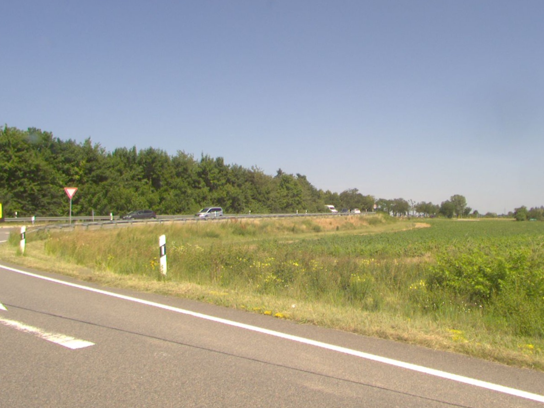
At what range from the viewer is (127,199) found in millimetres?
59897

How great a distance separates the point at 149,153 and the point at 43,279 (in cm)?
5982

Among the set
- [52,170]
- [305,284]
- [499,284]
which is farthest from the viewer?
[52,170]

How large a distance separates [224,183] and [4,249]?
55318 mm

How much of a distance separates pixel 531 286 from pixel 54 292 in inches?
354

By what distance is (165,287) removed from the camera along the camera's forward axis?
9.15 m

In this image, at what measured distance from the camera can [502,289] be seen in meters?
7.80

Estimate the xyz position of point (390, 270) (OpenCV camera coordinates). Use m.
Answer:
(2.82, 1.52, 10.45)

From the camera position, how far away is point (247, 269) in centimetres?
1233

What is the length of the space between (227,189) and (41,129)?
28.0 meters

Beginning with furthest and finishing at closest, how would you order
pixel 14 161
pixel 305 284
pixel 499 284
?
pixel 14 161 > pixel 305 284 > pixel 499 284

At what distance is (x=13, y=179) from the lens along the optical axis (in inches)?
2006

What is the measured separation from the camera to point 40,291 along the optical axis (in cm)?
890

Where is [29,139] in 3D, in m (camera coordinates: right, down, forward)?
(-26.98, -6.92, 52.97)

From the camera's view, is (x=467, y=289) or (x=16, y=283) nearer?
(x=467, y=289)

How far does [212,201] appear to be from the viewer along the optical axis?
72.8m

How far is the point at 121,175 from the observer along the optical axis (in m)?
61.7

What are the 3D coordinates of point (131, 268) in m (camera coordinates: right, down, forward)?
(-3.99, 1.77, 13.23)

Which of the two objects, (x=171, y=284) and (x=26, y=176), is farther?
(x=26, y=176)

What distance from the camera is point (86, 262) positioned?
602 inches

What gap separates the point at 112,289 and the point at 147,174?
65277 millimetres

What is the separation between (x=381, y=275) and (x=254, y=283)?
314cm

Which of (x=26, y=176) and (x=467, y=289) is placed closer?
(x=467, y=289)
